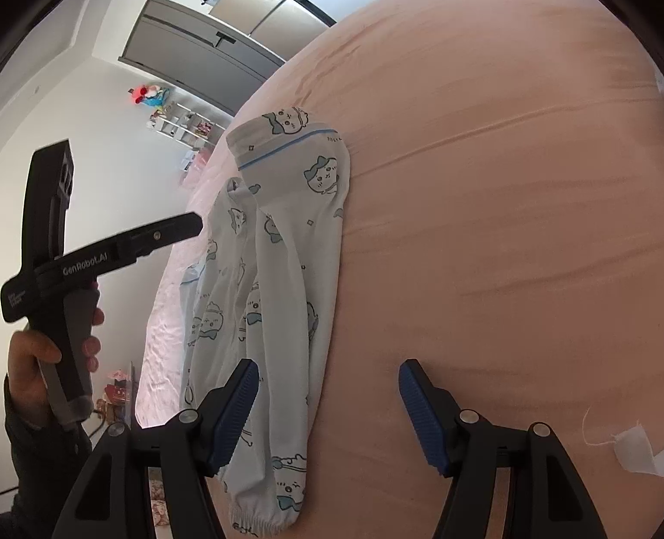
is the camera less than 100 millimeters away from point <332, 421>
No.
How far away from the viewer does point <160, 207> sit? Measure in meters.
Depth: 1.826 meters.
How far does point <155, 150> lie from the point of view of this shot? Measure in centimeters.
Roughly 181.6 centimeters from the viewpoint.
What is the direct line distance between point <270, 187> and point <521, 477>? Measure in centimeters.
Around 25.2 centimeters.
